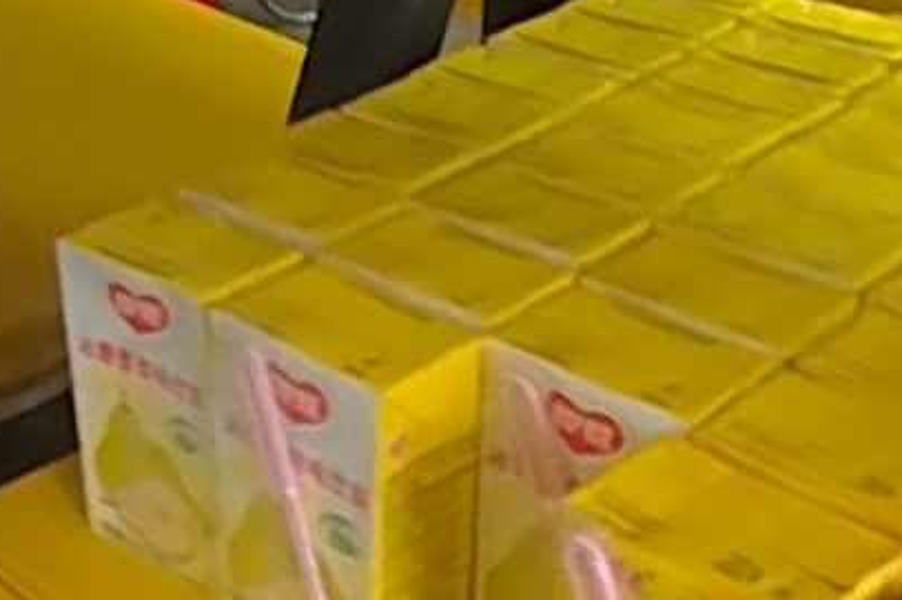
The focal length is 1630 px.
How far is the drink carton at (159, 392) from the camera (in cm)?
50.4
